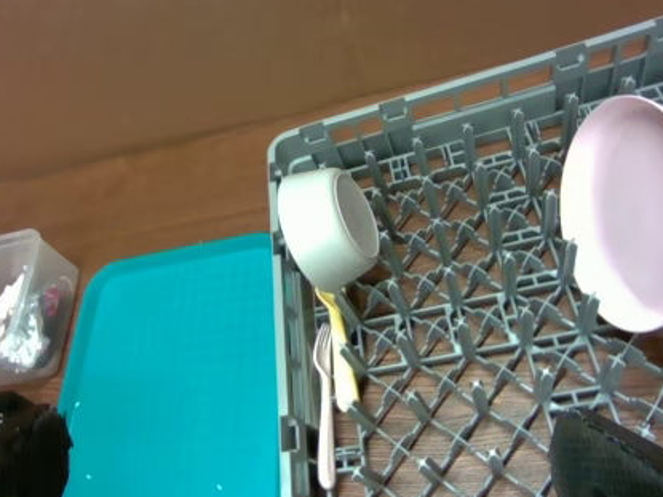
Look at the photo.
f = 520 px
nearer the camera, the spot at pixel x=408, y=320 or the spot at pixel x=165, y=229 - The spot at pixel x=408, y=320
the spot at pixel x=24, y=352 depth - 63.3cm
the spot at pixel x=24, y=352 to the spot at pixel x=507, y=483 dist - 57.1cm
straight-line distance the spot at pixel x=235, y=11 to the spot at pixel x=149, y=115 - 24.1cm
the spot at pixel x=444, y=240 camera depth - 55.6cm
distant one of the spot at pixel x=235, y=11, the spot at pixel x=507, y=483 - The spot at pixel x=235, y=11
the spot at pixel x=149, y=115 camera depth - 78.9cm
